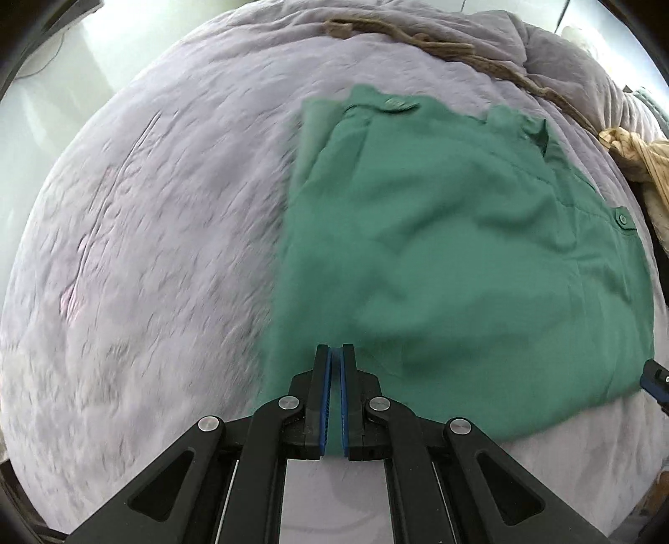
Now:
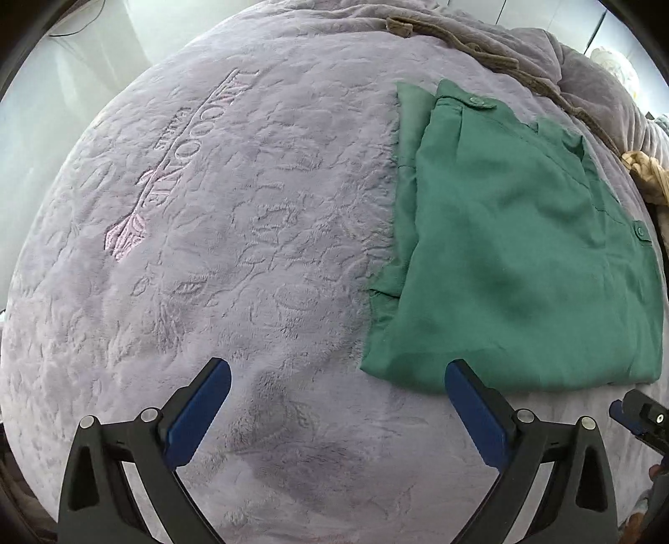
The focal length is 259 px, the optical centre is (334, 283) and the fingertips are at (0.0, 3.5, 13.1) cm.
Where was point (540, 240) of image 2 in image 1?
[475, 263]
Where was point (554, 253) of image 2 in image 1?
[496, 275]
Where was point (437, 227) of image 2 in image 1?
[310, 280]
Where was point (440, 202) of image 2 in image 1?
[319, 250]
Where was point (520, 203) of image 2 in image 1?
[447, 221]
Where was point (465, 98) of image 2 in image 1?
[378, 102]
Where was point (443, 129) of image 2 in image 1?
[337, 151]
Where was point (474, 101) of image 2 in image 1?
[391, 103]
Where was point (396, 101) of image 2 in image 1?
[300, 123]
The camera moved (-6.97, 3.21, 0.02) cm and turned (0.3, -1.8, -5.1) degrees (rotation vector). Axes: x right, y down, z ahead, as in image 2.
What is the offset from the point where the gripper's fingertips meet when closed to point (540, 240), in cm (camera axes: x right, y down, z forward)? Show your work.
Same point in image 1: (475, 263)
Lens distortion: too large to triangulate
Depth ~ 15.4 cm
Right of the camera ~ 16.3 cm
Down from the camera ~ -3.4 cm
From the fingertips = (right, down, depth) - fingertips = (16.3, -3.4, 15.4) - (0.0, 3.5, 13.1) = (16.3, -6.9, 2.3) cm
Is that point where the fingertips would close? no
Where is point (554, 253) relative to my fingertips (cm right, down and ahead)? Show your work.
Same point in image 1: (496, 275)
Lens distortion: too large to triangulate
Depth ~ 15.2 cm
Right of the camera ~ 17.9 cm
Down from the camera ~ -2.5 cm
From the fingertips = (right, down, depth) - fingertips = (17.9, -2.5, 15.2) - (0.0, 3.5, 13.1) = (17.9, -6.0, 2.1) cm
Is that point where the fingertips would close? no
